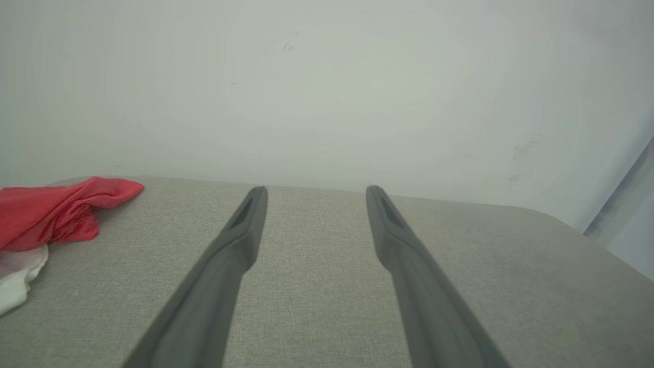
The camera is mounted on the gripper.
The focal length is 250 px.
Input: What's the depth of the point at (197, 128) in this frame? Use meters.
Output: Roughly 0.570 meters.
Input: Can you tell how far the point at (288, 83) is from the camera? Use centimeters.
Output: Depth: 55.9 centimeters.
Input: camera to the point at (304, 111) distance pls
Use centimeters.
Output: Approximately 58.9 centimeters.
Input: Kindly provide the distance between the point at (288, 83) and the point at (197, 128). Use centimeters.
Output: It comes to 23.1 centimeters.
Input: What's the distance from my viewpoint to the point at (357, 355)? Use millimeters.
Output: Approximately 219 millimeters.
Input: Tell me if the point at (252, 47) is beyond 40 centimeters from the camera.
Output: Yes.
